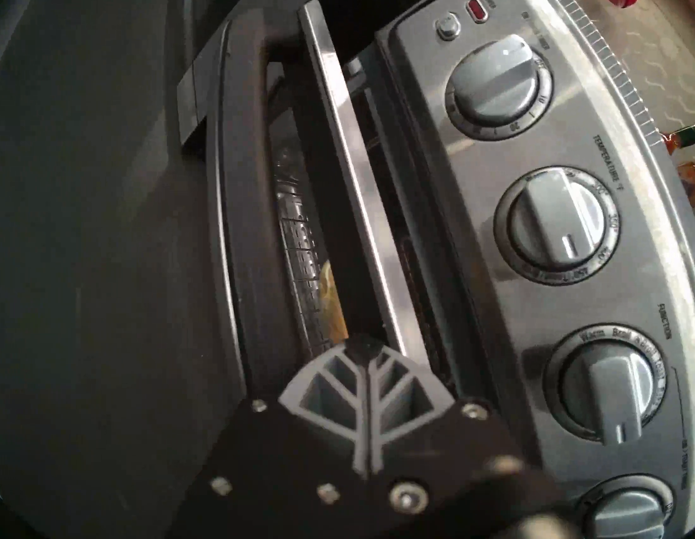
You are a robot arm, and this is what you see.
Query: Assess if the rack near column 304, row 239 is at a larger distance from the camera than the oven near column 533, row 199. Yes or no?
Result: Yes
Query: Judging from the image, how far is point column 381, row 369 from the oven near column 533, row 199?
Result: 86 mm
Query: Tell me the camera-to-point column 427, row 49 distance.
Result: 149 mm
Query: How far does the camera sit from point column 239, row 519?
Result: 47 mm
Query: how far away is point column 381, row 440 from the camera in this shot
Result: 68 mm
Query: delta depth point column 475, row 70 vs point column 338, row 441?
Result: 50 mm
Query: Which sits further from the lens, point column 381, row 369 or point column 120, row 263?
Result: Point column 120, row 263
